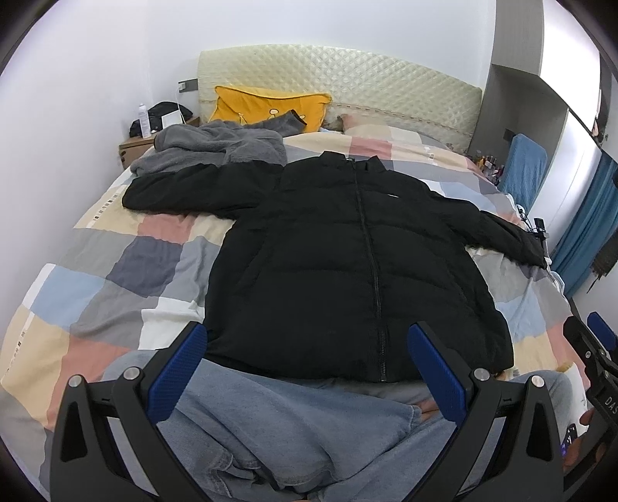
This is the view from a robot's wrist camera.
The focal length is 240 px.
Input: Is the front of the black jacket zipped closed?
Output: Yes, its front zip is done up.
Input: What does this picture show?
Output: It shows a black padded jacket laid out with its sleeves spread on a patchwork-patterned bed, with other clothes around it and gripper jaws in the foreground.
Input: How much farther away does the surface at (176, 297) sit than the surface at (154, 392)? Round it. Answer in a sentence.
Output: With the surface at (154, 392) set to zero depth, the surface at (176, 297) sits at 33 centimetres.
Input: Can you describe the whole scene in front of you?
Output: I'm looking at a bedroom where a bed with a cream quilted headboard is covered by a patchwork-patterned bedspread. A black zip-up jacket is spread out flat on the bed, with denim clothing in front of it and a grey garment behind it. A bedside table stands on the left, and grey and white cabinets and blue fabric are on the right.
